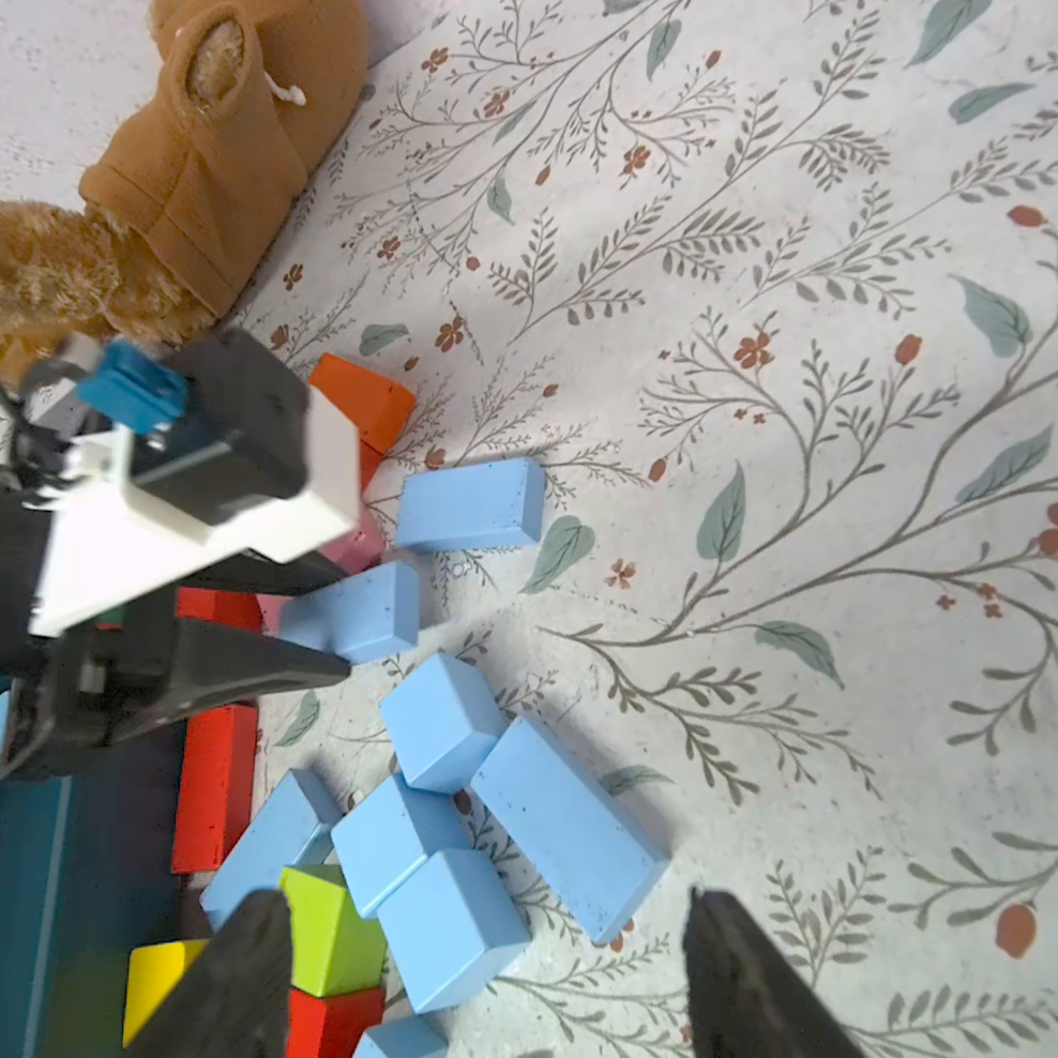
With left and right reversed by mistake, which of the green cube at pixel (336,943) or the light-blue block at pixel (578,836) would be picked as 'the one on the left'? the light-blue block
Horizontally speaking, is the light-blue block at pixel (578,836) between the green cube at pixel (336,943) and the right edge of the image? yes
